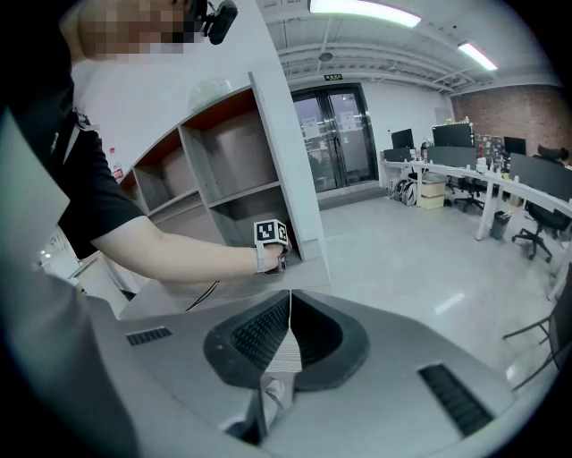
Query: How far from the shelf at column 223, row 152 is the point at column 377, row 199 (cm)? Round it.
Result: 306
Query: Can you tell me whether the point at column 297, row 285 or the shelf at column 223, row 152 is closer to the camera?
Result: point at column 297, row 285
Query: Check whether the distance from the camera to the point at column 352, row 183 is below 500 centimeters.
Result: yep
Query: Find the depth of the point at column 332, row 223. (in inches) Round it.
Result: 87
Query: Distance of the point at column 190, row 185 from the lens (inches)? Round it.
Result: 20
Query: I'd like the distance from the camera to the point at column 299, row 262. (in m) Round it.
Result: 0.47
